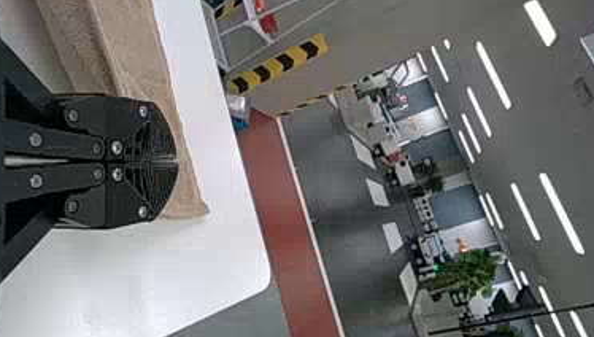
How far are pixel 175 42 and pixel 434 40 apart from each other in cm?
256.1

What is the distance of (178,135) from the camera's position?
0.46 m

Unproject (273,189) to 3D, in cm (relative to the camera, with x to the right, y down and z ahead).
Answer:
(-18.0, 16.5, 269.0)

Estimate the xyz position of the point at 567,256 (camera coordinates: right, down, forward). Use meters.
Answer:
(4.595, 1.495, 5.903)

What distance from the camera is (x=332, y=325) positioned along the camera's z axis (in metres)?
2.81

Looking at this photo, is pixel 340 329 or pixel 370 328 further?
pixel 370 328

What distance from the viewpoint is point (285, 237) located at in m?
2.57

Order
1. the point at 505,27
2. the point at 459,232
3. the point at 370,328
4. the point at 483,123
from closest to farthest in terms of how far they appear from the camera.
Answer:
the point at 370,328
the point at 505,27
the point at 483,123
the point at 459,232

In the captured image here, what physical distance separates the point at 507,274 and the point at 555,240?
25.560 feet

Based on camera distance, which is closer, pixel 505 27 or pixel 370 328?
pixel 370 328

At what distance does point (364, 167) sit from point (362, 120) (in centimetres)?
110.4

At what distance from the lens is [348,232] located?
4.25 m

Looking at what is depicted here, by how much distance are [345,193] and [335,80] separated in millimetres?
2376

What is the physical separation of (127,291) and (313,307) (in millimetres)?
2469

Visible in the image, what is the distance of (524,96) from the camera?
191.18 inches

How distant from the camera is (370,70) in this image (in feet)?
9.23

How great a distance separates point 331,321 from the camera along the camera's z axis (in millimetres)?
2801

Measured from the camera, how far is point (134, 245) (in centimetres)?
35.9

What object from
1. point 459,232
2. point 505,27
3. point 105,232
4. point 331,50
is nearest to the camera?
point 105,232

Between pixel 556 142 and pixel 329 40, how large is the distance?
3.82 metres

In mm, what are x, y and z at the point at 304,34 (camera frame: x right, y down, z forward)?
(48, -916, 2323)

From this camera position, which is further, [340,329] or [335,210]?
[335,210]

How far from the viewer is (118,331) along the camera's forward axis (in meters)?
0.31
